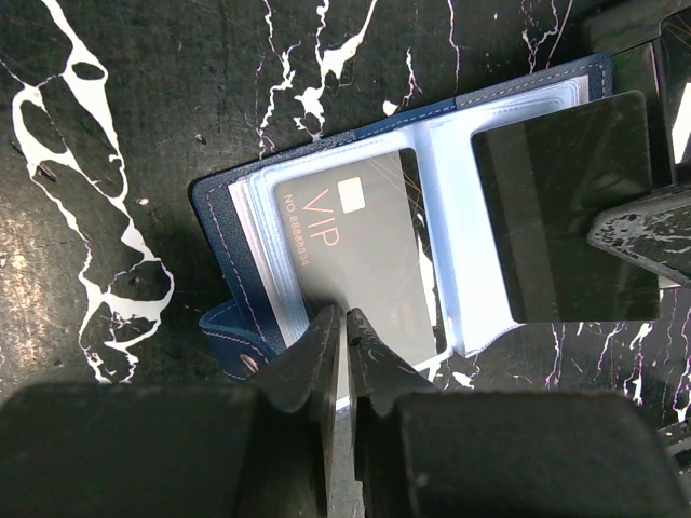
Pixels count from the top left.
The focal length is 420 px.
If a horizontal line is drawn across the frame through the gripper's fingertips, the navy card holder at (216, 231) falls above it.
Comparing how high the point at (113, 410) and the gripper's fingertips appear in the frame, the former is lower.
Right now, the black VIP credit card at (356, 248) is 0.025m from the gripper tips.
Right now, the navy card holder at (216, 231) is 0.052m from the gripper tips.
